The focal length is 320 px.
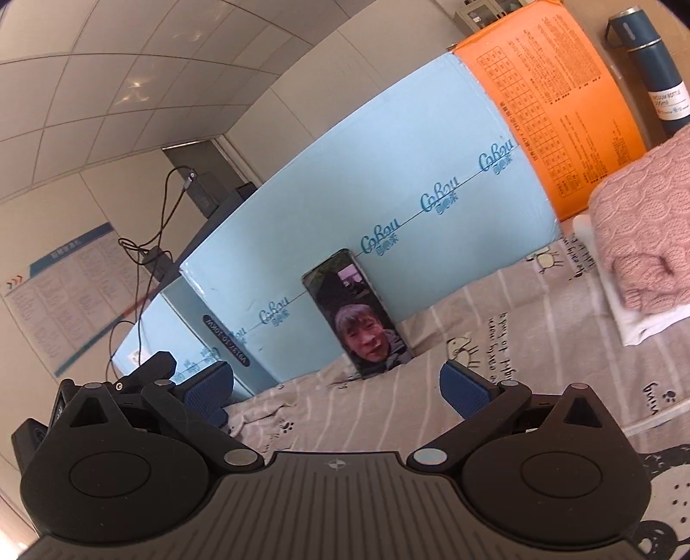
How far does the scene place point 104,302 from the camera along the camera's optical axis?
201.5 cm

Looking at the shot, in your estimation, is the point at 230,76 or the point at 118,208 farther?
the point at 230,76

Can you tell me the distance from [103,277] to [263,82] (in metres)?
3.057

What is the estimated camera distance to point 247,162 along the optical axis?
4.273m

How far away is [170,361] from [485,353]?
0.856 ft

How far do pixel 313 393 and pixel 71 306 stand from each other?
2.317m

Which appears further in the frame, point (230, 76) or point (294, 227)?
point (230, 76)

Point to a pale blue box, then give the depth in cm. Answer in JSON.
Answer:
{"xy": [345, 194], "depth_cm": 36.9}

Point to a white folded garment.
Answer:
[638, 323]

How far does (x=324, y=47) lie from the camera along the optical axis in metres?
3.269

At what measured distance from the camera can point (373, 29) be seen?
9.836ft

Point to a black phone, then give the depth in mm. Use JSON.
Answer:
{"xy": [360, 315], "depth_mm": 388}

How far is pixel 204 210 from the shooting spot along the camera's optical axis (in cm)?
47.7

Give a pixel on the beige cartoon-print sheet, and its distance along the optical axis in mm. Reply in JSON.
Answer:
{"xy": [496, 345], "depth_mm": 271}

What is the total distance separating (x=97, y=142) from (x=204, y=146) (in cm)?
193.9

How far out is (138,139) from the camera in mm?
2612

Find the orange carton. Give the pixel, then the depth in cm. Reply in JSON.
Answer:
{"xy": [556, 95], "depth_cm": 29.2}

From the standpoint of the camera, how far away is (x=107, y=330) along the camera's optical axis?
1.950m

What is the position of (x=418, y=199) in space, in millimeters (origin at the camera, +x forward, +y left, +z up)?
(358, -98, 102)

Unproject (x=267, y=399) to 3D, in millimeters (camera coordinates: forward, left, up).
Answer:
(458, 101, -170)

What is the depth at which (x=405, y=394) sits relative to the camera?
0.323m

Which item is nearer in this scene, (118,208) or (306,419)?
(306,419)
